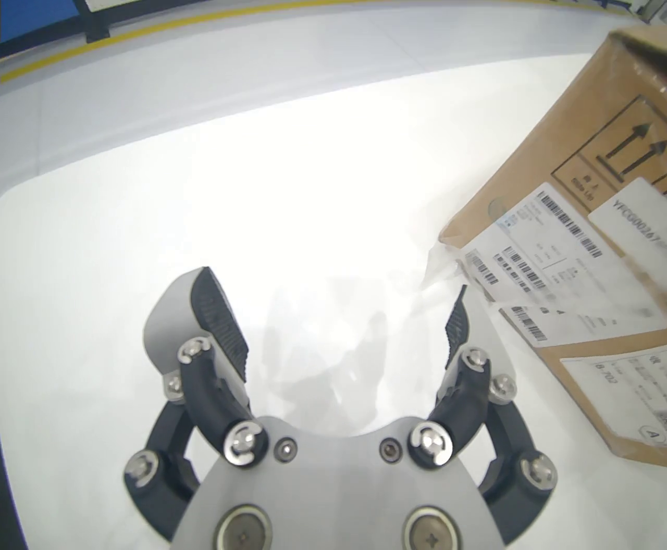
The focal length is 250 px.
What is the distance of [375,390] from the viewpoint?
179mm

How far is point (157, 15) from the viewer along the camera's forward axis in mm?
1368

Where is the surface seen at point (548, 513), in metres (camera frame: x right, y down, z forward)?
(0.150, 0.174, 0.157)

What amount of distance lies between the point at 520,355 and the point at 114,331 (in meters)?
0.314

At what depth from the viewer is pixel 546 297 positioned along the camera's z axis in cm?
16.5

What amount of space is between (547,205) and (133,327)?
0.282 m

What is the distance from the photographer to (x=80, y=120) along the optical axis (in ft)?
3.421

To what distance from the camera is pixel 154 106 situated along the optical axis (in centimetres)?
111.6

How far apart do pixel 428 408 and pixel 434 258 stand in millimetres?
123

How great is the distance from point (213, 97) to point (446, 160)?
1.380 meters

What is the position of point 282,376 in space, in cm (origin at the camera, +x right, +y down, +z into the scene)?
(-4.1, 7.3, 17.6)

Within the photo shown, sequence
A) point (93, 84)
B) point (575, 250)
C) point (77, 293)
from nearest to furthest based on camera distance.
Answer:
1. point (575, 250)
2. point (77, 293)
3. point (93, 84)

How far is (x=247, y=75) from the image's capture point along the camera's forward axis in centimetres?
125.8

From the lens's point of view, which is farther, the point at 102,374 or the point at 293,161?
the point at 293,161

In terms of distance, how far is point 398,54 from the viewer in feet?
4.798

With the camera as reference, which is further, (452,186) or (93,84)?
(93,84)

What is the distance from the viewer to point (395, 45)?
150.2 centimetres

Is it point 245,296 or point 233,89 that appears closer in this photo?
point 245,296

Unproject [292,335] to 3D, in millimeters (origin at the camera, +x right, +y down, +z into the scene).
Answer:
(-36, 46, 187)

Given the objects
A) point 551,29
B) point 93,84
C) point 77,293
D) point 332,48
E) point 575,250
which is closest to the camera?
point 575,250

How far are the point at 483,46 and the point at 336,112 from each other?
2.229 m

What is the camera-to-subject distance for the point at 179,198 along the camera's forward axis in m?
0.217

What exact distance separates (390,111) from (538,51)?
261.5 cm
